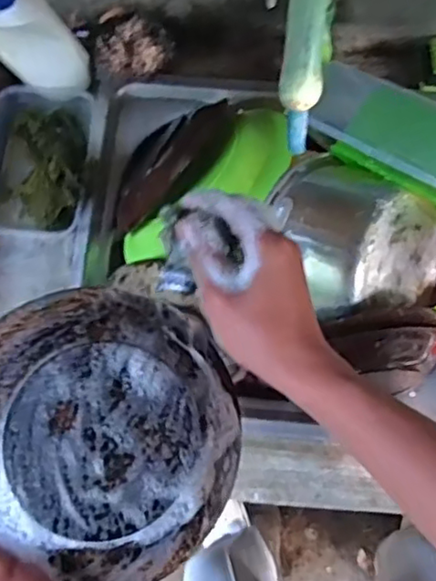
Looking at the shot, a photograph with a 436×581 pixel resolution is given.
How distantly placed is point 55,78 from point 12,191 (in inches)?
5.39

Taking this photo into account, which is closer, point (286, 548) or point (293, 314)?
point (293, 314)

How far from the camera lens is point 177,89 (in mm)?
737

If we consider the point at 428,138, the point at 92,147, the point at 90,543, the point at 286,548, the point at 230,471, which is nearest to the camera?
the point at 90,543

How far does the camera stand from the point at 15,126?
74.0 cm

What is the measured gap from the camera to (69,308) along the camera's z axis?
41.9 centimetres

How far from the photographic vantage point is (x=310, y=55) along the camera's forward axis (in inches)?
16.13

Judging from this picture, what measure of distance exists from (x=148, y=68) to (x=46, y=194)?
0.606 feet

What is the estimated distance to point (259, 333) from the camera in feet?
1.316

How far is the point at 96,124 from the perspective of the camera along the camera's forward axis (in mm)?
730

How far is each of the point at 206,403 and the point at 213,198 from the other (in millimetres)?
140

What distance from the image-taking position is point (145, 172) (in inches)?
25.62

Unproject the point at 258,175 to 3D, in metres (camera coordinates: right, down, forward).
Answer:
(0.038, -0.107, 0.579)

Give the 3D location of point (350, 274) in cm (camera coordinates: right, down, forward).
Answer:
(11.3, -1.3, 53.1)

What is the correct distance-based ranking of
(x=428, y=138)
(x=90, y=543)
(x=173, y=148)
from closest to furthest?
(x=90, y=543) → (x=428, y=138) → (x=173, y=148)

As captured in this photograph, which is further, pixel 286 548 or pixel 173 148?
pixel 286 548

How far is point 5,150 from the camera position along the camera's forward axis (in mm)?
744

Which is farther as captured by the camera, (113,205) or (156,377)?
(113,205)

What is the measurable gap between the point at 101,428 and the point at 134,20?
487 mm

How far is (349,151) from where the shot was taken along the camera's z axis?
578mm

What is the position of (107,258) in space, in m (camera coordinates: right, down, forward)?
(-0.125, -0.037, 0.721)

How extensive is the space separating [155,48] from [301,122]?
31.2 centimetres

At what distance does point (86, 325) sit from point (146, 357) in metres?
0.044
